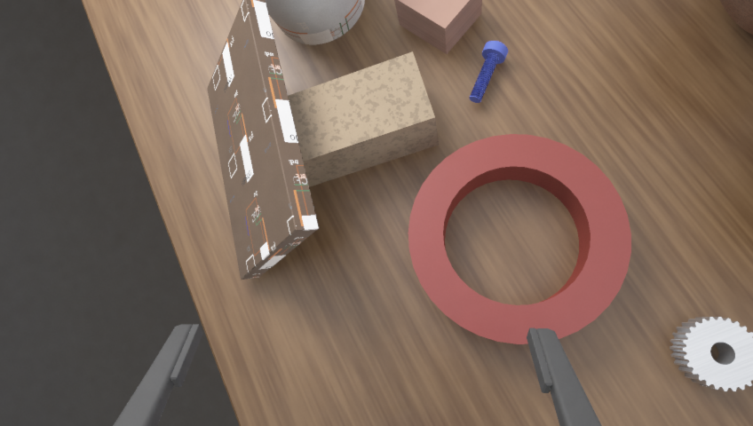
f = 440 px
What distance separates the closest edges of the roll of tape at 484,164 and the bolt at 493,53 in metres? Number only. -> 0.03
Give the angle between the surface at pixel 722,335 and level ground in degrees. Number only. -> 0
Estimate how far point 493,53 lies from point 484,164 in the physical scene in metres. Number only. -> 0.08
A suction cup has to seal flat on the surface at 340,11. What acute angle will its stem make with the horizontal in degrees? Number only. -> 5
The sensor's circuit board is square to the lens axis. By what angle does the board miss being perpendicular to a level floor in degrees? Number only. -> 72
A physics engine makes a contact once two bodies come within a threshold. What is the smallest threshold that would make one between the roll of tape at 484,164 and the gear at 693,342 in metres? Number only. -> 0.04
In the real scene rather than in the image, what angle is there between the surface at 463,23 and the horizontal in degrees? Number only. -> 90
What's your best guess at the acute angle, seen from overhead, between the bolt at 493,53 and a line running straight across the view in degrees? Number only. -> 66
